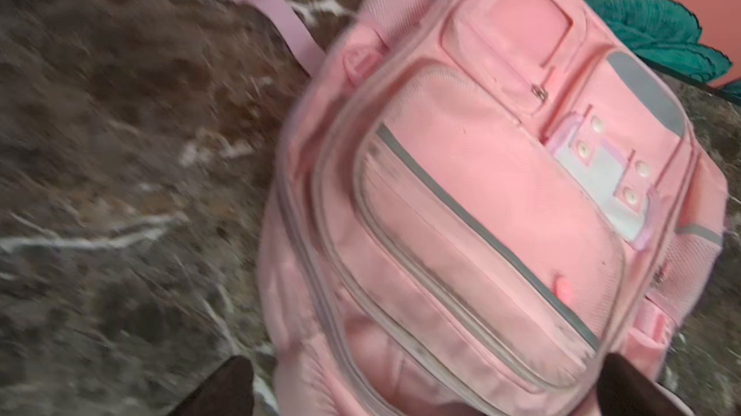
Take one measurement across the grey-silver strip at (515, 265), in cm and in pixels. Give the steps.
True size ≈ 20.7 cm
Edge pixels: (377, 128), (597, 346)
Apparent size = √((597 − 377)² + (346 − 128)²) = 310 px
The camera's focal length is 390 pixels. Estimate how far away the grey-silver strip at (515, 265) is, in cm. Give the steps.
Depth = focal length × true size / apparent size = 390 × 20.7 / 310 = 26.0 cm
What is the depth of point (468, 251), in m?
0.252
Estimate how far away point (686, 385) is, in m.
0.369
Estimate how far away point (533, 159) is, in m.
0.299
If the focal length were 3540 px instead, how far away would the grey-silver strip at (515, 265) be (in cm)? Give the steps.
Depth = focal length × true size / apparent size = 3540 × 20.7 / 310 = 236.4 cm
